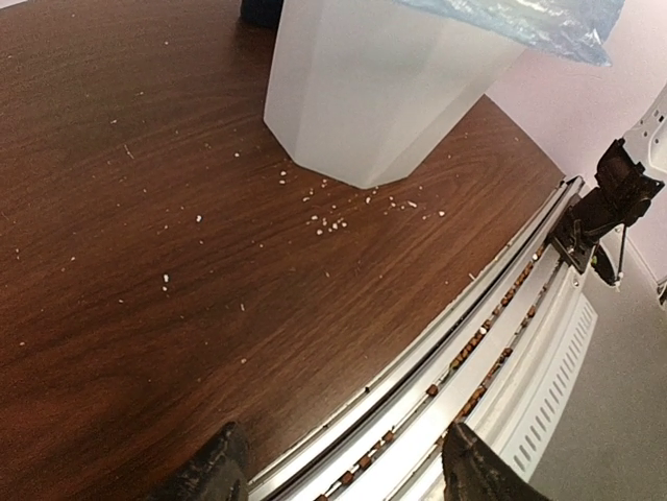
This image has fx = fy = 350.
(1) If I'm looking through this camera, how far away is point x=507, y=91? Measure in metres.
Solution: 0.602m
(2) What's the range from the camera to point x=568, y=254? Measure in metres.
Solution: 0.379m
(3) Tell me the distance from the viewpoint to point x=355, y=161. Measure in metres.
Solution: 0.272m
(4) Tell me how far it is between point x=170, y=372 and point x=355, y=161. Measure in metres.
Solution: 0.203m
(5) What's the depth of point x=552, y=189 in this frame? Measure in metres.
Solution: 0.480m
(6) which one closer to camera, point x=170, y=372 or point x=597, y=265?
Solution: point x=170, y=372
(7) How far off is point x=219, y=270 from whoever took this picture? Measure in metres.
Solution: 0.214m
